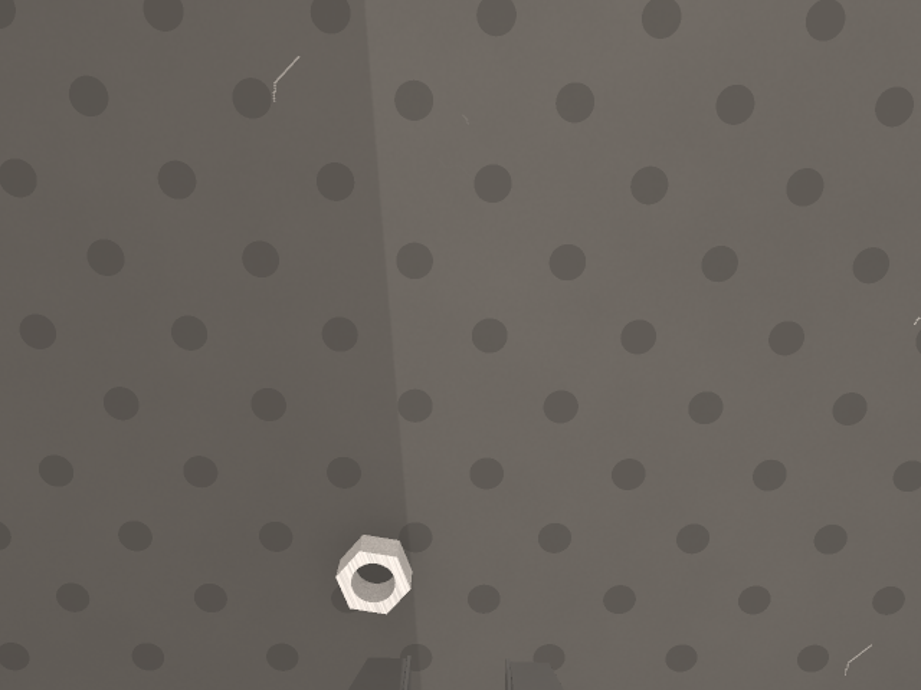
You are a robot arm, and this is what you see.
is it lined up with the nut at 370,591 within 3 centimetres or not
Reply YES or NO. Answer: YES.
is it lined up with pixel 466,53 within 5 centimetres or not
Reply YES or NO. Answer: NO.
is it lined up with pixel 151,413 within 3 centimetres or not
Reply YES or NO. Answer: NO.
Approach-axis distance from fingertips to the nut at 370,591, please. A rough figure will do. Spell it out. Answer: Three centimetres.
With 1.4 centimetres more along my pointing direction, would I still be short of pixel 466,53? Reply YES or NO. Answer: YES.
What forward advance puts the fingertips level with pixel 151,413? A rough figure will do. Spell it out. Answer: Three centimetres.
